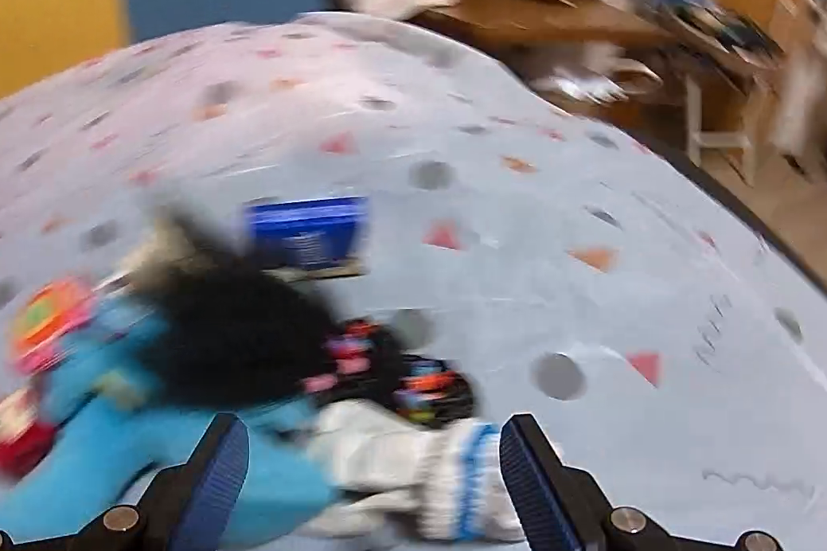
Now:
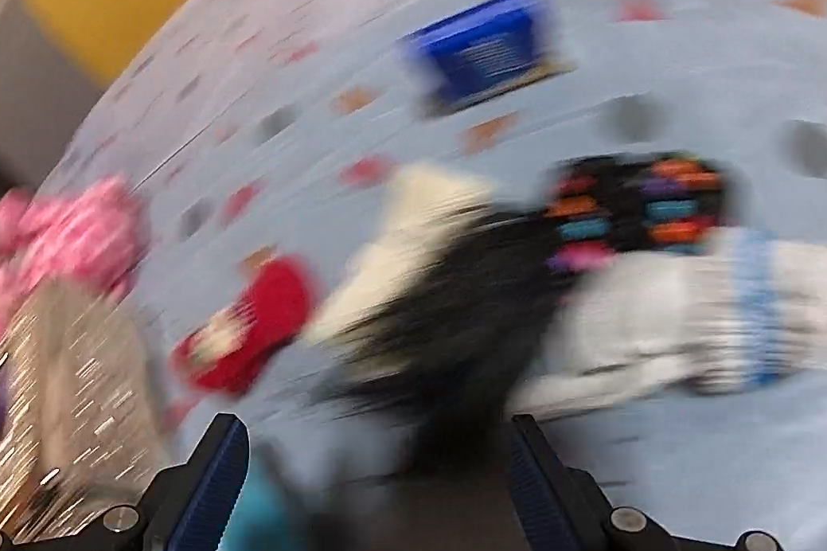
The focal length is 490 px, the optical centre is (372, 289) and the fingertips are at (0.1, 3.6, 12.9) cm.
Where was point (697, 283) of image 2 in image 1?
[429, 444]
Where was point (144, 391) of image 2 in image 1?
out of view
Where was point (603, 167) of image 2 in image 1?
[384, 335]
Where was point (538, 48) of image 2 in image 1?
[347, 251]
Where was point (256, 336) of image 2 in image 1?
[37, 430]
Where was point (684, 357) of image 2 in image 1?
[408, 493]
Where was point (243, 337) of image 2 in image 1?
[29, 426]
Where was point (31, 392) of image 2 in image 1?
out of view
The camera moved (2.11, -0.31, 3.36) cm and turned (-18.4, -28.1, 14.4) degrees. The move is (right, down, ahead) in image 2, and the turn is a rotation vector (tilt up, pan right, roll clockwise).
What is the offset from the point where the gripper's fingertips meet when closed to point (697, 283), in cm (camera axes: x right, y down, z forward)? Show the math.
In image 1: (429, 444)
Lens distortion: too large to triangulate
Depth: about 12.4 cm
Right of the camera: about 9.8 cm
Down from the camera: about -0.2 cm
From the fingertips = (right, down, depth) - fingertips = (9.8, -0.2, 12.4) - (0.1, 3.6, 12.9) = (9.7, -3.8, -0.5) cm
Between the fingers? no
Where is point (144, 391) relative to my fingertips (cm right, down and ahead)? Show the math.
In image 1: out of view, so can't triangulate
Depth: about 29.0 cm
Right of the camera: about -14.9 cm
Down from the camera: about 6.6 cm
From the fingertips = (right, down, depth) - fingertips = (-14.9, 6.6, 29.0) - (0.1, 3.6, 12.9) = (-15.0, 3.0, 16.1) cm
Between the fingers? no
